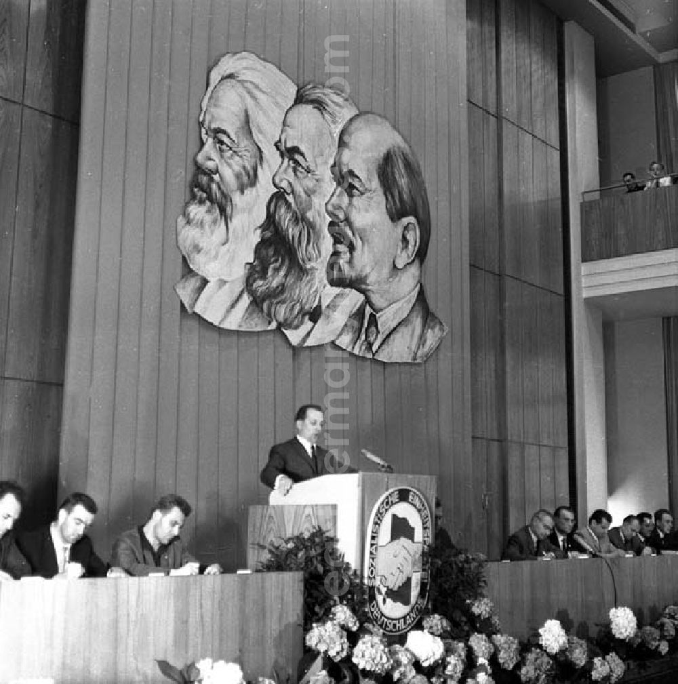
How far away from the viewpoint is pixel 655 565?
659cm

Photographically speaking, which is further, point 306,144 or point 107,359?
point 306,144

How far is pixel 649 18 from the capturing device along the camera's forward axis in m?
12.3

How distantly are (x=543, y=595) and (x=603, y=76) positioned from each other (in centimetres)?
971

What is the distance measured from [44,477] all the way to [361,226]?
3318mm

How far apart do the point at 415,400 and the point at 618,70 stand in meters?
7.24

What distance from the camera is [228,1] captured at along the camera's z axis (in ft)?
22.5

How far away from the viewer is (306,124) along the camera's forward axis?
24.1 feet

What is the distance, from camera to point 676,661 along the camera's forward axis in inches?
235

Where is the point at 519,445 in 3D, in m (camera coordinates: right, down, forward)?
(1.86, 1.07, 10.12)

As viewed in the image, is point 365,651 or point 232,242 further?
point 232,242

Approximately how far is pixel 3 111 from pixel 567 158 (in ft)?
24.6

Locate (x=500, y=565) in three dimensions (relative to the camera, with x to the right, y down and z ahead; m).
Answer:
(0.85, 1.18, 5.18)

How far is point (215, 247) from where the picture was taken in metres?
6.55

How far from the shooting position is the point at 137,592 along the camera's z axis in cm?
341

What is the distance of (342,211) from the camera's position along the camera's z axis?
7617mm

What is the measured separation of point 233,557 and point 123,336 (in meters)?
1.64

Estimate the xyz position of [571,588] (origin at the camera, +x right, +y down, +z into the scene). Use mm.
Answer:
(1333, 1416, 5652)

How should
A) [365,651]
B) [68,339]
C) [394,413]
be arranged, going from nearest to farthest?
1. [365,651]
2. [68,339]
3. [394,413]

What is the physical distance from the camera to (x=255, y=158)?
22.6 feet

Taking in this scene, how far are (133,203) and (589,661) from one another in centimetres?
376

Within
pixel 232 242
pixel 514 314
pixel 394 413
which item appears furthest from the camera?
pixel 514 314
